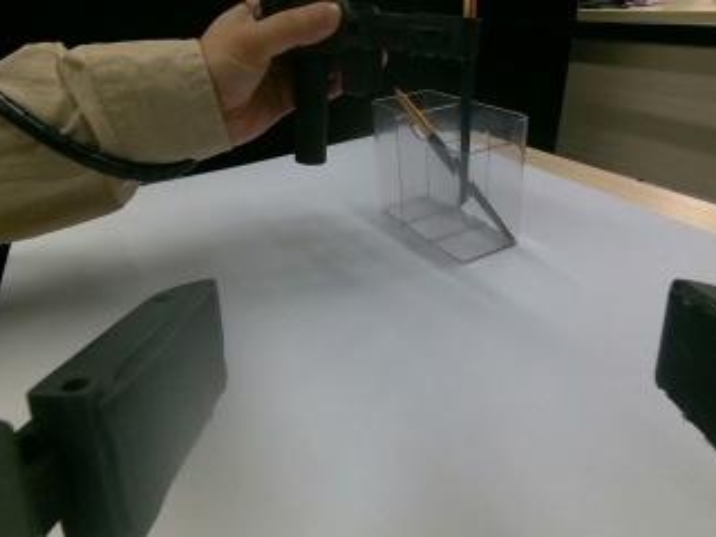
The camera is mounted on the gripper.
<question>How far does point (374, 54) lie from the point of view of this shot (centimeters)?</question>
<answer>Around 33 centimeters.</answer>
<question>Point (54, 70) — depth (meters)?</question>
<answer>Looks like 0.31 meters.</answer>
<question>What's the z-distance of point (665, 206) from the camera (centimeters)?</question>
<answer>That's 44 centimeters.</answer>
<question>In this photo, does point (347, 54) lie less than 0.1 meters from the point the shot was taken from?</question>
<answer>Nope</answer>
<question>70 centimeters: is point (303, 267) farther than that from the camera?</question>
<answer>Nope</answer>
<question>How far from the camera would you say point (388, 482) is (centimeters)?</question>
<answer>21 centimeters, roughly.</answer>
